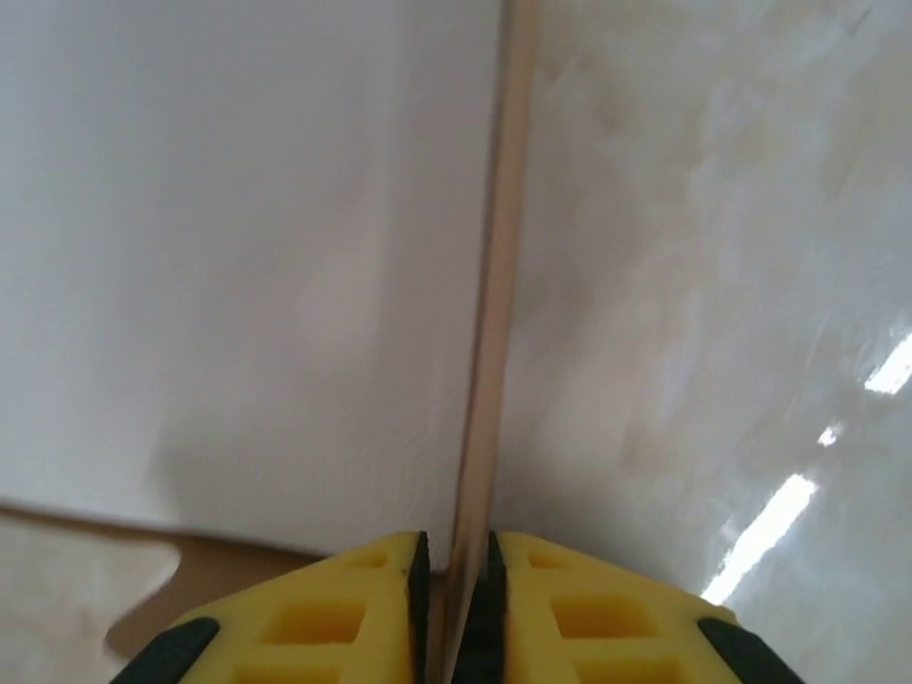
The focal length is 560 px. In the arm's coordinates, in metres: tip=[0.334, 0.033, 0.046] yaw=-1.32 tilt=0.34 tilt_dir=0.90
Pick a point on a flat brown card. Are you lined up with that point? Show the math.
Flat brown card: pixel (488, 299)
Spot straight below the gripper: (494, 467)
Gap right in the picture ≈ -0.001 m
Gap up in the picture ≈ 0.040 m
Picture right, in the arm's axes = (cos(yaw), sin(yaw)) = (cos(-1.32), sin(-1.32)) = (0.248, -0.969)
Picture up, in the arm's axes = (-sin(yaw), cos(yaw)) = (0.969, 0.248)
Move = gap right * picture right + gap up * picture up = -0.001 * (0.248, -0.969) + 0.040 * (0.969, 0.248) = (0.039, 0.011) m
Target = tip + move = (0.334, 0.033) + (0.039, 0.011) = (0.373, 0.044) m
Length of the move = sqrt(0.039^2 + 0.011^2) = 0.041 m
Lined up (within 0.02 m)? 0.041 >= 0.02, so no
